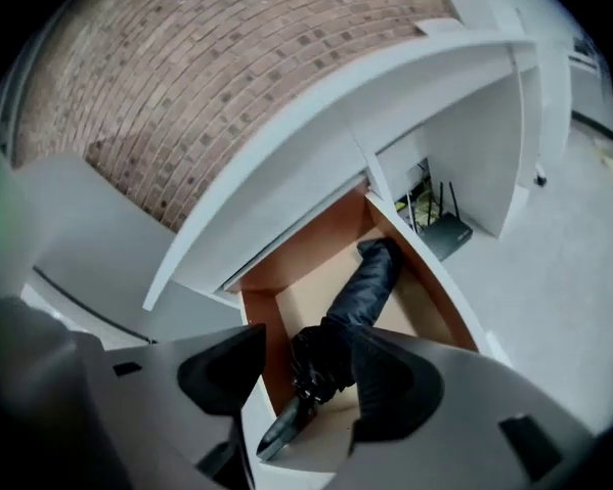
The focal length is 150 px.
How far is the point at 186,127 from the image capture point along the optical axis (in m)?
0.424

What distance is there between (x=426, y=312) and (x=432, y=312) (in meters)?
0.010

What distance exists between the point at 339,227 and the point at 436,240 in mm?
625

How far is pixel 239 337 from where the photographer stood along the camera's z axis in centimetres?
6.5

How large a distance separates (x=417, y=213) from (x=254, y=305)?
894mm

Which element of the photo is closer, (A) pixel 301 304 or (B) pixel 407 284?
(B) pixel 407 284

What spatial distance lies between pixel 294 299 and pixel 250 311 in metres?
0.099

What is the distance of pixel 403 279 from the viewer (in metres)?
0.234

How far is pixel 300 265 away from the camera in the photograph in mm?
302

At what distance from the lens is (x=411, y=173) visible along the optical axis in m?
0.729

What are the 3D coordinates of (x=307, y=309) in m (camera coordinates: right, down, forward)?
(0.002, 0.132, 0.301)

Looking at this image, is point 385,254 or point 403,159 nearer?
point 385,254

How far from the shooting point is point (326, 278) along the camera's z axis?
0.306 metres

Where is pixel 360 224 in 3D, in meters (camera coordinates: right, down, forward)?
(0.102, -0.039, 0.279)

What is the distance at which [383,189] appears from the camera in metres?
0.225

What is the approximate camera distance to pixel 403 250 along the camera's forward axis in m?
0.218

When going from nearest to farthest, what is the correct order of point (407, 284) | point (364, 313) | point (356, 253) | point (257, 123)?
1. point (364, 313)
2. point (407, 284)
3. point (356, 253)
4. point (257, 123)
